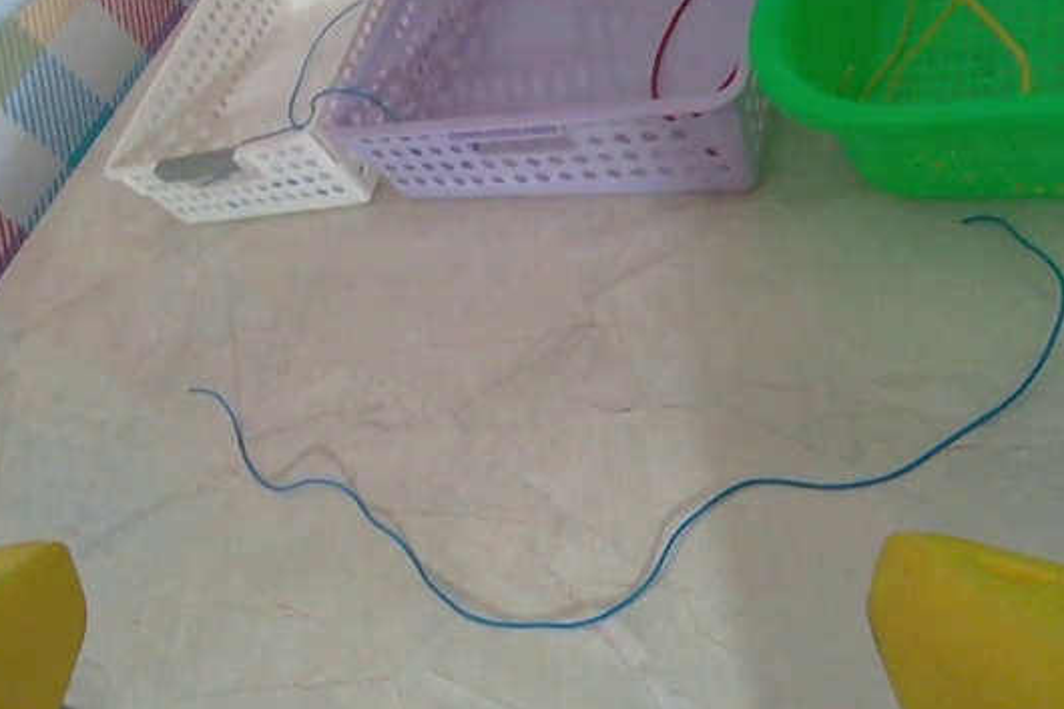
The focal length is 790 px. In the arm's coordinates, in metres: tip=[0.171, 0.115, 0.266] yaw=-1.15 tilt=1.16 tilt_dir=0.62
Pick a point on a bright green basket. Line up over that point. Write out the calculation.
Bright green basket: pixel (958, 129)
Going straight down, the gripper lands: below the picture
Offset right in the picture ≈ 0.121 m
Offset up in the picture ≈ 0.186 m
Picture right, in the arm's axes = (cos(yaw), sin(yaw)) = (cos(-1.15), sin(-1.15)) = (0.408, -0.913)
Picture up, in the arm's axes = (-sin(yaw), cos(yaw)) = (0.913, 0.408)
Move = offset right × picture right + offset up × picture up = 0.121 × (0.408, -0.913) + 0.186 × (0.913, 0.408) = (0.219, -0.035) m
New position = tip + move = (0.171, 0.115) + (0.219, -0.035) = (0.390, 0.080) m
Distance to move = √(0.219² + (-0.035)²) = 0.222 m
Lined up before moving (within 0.02 m)? 0.222 ≥ 0.02, so no
